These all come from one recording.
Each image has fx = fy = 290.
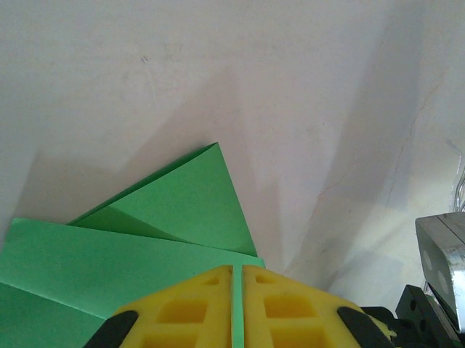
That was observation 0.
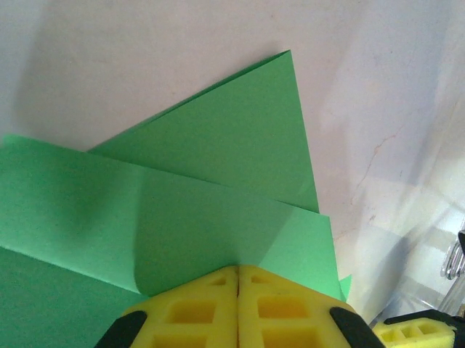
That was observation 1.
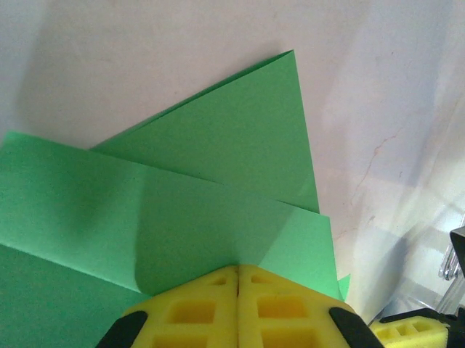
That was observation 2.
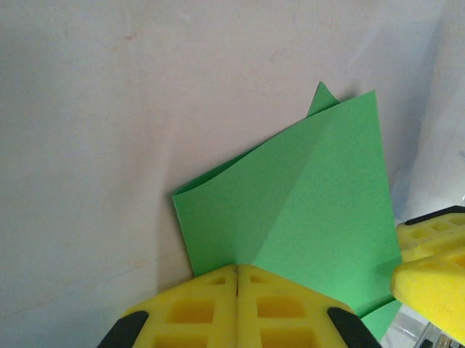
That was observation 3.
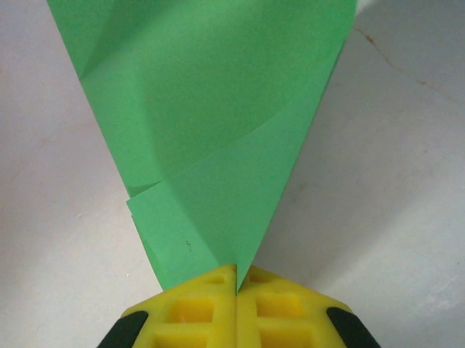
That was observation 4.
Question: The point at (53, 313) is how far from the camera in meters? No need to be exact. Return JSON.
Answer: {"estimate_m": 0.14}

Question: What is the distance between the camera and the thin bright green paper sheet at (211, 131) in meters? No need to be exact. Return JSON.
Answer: {"estimate_m": 0.12}

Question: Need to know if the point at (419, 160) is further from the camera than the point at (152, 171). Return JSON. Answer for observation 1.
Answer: {"estimate": true}

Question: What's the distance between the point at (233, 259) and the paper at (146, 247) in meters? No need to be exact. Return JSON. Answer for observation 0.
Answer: {"estimate_m": 0.04}

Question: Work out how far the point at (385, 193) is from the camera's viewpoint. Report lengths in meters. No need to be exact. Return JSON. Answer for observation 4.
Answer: {"estimate_m": 0.10}

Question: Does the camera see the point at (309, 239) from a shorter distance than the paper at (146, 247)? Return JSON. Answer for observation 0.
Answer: {"estimate": false}

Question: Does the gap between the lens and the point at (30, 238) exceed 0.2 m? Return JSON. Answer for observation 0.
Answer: {"estimate": false}

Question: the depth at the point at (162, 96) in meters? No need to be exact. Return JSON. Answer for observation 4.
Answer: {"estimate_m": 0.12}

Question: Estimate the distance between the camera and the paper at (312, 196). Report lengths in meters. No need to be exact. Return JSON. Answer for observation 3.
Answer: {"estimate_m": 0.11}

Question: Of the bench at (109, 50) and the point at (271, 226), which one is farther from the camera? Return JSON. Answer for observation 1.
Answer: {"estimate": "point at (271, 226)"}

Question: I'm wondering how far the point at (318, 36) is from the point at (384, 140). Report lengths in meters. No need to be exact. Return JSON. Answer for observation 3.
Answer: {"estimate_m": 0.08}

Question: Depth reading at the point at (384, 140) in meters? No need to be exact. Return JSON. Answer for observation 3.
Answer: {"estimate_m": 0.15}

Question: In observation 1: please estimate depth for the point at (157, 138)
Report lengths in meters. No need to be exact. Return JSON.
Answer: {"estimate_m": 0.07}

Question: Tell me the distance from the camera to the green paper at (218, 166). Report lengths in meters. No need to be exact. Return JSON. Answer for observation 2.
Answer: {"estimate_m": 0.08}

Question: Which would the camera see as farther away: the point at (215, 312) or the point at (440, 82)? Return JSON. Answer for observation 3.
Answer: {"estimate": "point at (440, 82)"}

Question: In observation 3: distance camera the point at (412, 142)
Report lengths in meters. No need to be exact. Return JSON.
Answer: {"estimate_m": 0.18}

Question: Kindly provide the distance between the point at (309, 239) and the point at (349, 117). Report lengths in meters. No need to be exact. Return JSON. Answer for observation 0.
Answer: {"estimate_m": 0.08}

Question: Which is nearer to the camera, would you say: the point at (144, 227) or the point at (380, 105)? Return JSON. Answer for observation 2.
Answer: {"estimate": "point at (144, 227)"}

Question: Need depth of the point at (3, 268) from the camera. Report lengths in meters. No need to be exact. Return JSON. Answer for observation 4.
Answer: {"estimate_m": 0.15}

